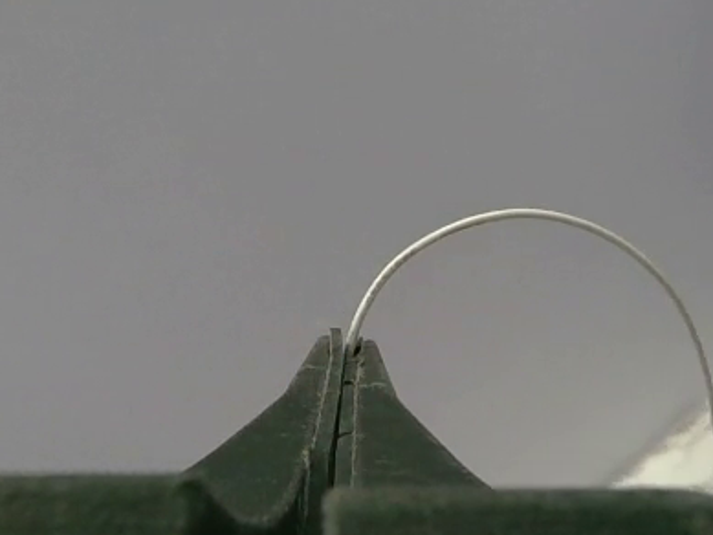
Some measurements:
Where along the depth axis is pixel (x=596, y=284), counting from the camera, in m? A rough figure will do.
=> Approx. 0.87 m
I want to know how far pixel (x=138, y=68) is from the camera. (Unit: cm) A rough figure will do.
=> Approx. 63 cm
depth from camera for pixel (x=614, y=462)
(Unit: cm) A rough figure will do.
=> Approx. 95 cm
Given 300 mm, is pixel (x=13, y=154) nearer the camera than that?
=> No
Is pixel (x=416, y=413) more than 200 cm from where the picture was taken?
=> No
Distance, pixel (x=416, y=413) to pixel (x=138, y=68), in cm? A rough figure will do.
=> Approx. 47 cm
